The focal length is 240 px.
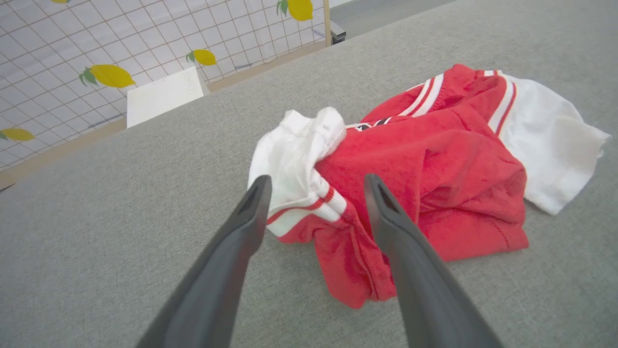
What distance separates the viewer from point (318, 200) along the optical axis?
11.7 centimetres

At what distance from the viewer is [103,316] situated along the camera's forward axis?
0.579 feet

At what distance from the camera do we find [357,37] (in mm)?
352

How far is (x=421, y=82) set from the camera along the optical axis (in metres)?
0.27

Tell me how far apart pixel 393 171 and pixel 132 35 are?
0.78m

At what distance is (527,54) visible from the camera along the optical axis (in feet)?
0.91

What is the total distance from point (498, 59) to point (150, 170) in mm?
422

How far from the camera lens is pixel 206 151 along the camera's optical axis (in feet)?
0.83

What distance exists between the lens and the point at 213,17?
65.8cm

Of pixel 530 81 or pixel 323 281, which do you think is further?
pixel 530 81

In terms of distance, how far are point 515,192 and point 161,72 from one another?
2.845 feet

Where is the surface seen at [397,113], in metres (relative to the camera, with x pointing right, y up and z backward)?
(0.083, 0.048, -0.219)

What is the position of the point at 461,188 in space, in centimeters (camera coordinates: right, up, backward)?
(10.2, -1.5, -15.5)

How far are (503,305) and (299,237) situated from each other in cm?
14.8

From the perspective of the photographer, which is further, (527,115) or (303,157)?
(527,115)

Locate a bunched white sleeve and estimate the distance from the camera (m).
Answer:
[294, 154], 0.137 m

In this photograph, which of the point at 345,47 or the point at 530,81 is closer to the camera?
the point at 530,81

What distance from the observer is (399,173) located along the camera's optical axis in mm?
128
